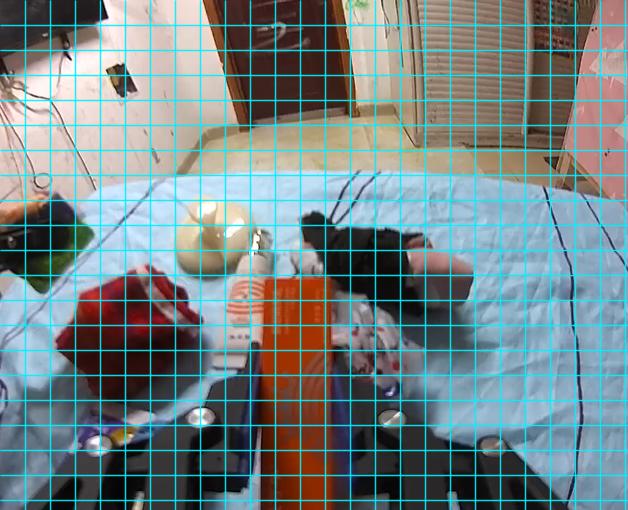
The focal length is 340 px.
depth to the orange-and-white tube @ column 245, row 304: 176 mm
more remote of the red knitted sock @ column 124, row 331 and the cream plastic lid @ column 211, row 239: The cream plastic lid
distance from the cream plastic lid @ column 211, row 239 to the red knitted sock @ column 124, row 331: 91 mm
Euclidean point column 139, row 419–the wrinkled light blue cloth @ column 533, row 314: 212 mm
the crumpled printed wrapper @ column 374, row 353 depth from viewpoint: 122 mm
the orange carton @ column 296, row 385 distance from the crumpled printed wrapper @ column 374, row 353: 36 mm
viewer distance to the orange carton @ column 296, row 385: 100 mm
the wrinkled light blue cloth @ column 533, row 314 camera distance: 153 mm
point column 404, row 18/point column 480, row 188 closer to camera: Point column 480, row 188
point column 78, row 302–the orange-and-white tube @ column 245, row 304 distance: 89 mm
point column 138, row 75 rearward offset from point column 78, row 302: 1389 mm
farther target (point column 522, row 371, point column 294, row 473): Point column 522, row 371
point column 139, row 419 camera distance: 133 mm
